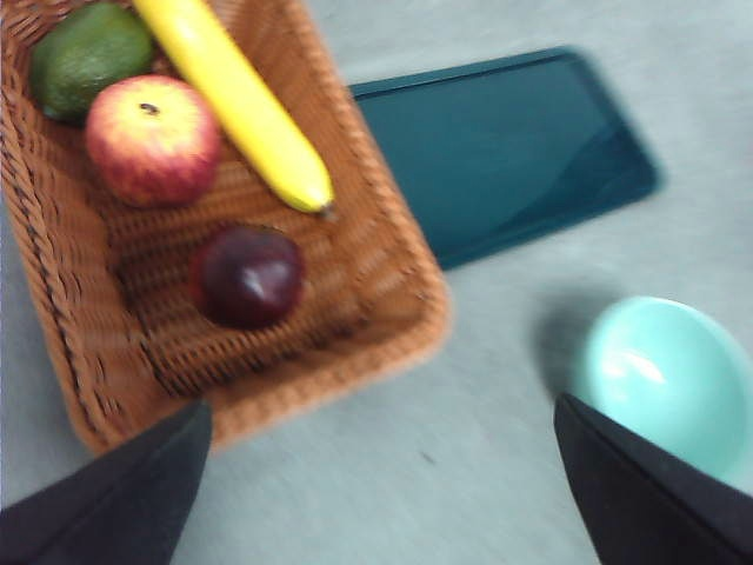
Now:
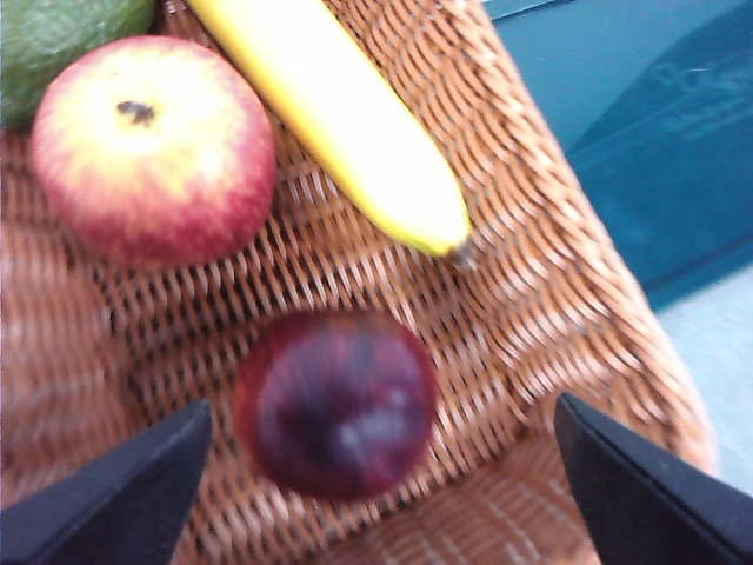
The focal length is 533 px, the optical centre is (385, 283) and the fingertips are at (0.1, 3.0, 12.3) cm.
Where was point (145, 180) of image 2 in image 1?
[152, 141]
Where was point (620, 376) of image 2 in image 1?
[410, 277]
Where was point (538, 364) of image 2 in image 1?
[373, 282]
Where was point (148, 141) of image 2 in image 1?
[155, 123]
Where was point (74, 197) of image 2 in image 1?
[113, 146]
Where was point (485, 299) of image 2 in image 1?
[345, 245]
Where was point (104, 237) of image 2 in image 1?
[124, 172]
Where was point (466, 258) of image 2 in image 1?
[330, 213]
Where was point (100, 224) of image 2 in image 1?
[124, 163]
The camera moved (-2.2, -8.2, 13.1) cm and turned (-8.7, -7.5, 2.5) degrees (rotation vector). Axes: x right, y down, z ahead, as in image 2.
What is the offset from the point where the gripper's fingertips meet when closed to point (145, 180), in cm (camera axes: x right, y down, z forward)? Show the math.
Same point in image 1: (152, 141)
Lens distortion: small
With the camera's turn undone = (152, 141) rotated by (8.7, 7.5, -2.5) degrees = (214, 68)
Disparity in y = 68 − 180 = -112 px
Pixels from centre = 68 − 283 = -215 px
Depth = (focal length × move down − pixels from centre × move ahead) ÷ disparity = (533 × (-8.2) − (-215) × 13.1) ÷ (-112) = (-4370.6 − (-2816.5)) ÷ (-112) = -1554.1 ÷ (-112) = 13.9 cm
Right of the camera = (x − centre x) × depth ÷ focal length = (145 − 385) × 13.9 ÷ 533 = -6.3 cm
Down from the camera = (y − centre y) × depth ÷ focal length = (180 − 283) × 13.9 ÷ 533 = -2.7 cm
From the fingertips = (right, down, depth) − fingertips = (-6.3, -2.7, 13.9) − (0.1, 3.0, 12.3) = (-6.4, -5.7, 1.6) cm
Between the fingers? no
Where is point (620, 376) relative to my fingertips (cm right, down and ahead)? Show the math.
Same point in image 1: (410, 277)
Lens distortion: small
With the camera's turn undone = (410, 277) rotated by (8.7, 7.5, -2.5) degrees = (480, 192)
Disparity in y = 192 − 376 = -184 px
Pixels from centre = 192 − 283 = -91 px
Depth = (focal length × move down − pixels from centre × move ahead) ÷ disparity = (533 × (-8.2) − (-91) × 13.1) ÷ (-184) = (-4370.6 − (-1192.1)) ÷ (-184) = -3178.5 ÷ (-184) = 17.3 cm
Right of the camera = (x − centre x) × depth ÷ focal length = (620 − 385) × 17.3 ÷ 533 = 7.6 cm
Down from the camera = (y − centre y) × depth ÷ focal length = (376 − 283) × 17.3 ÷ 533 = 3.0 cm
From the fingertips = (right, down, depth) − fingertips = (7.6, 3.0, 17.3) − (0.1, 3.0, 12.3) = (7.5, 0.0, 5.0) cm
Between the fingers? no
